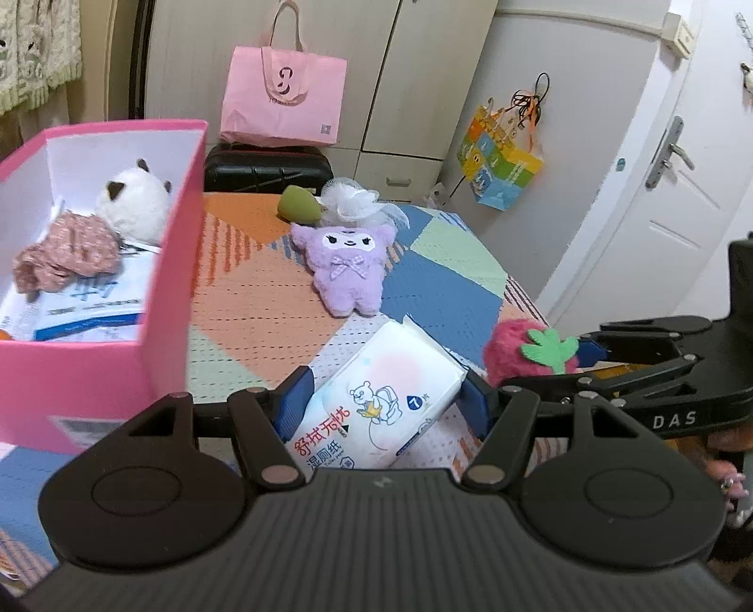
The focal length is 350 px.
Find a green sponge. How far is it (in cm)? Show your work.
Location: (299, 205)
Edges: (279, 200), (322, 213)
Size in pixels = sqrt((322 - 279)^2 + (213 - 200)^2) = 45 px
Physical size: about 5.1 cm
Depth = focal length * physical size / size in pixels = 350 * 5.1 / 45 = 39.7 cm
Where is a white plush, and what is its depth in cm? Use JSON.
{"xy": [134, 205], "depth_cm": 24.7}
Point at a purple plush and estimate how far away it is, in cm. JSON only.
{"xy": [348, 268], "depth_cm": 29.7}
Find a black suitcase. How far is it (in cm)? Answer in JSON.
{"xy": [268, 169], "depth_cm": 81.7}
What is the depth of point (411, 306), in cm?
33.3
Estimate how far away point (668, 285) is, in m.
1.032
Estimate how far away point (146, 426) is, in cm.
7.0
